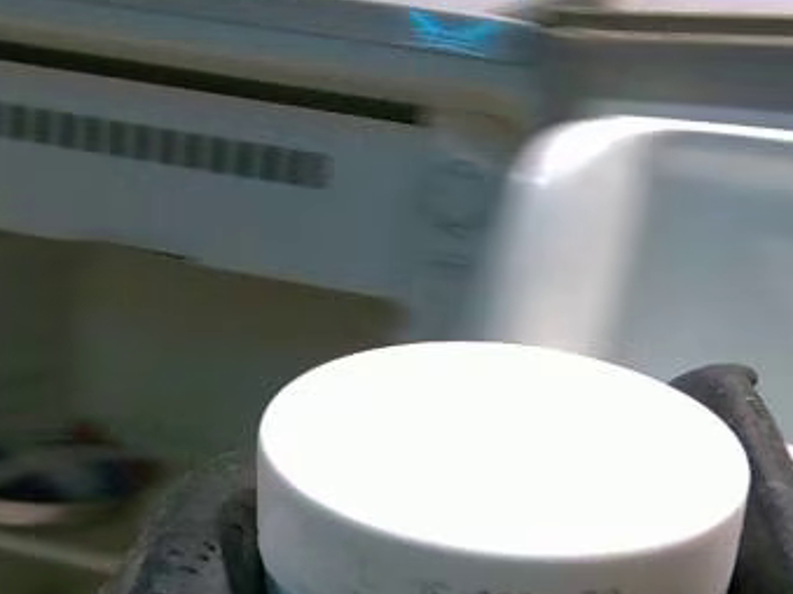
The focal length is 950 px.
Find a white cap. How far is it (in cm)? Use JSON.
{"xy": [499, 527], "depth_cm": 6.1}
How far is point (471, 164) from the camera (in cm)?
46.9
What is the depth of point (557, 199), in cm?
27.3
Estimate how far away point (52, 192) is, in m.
0.537
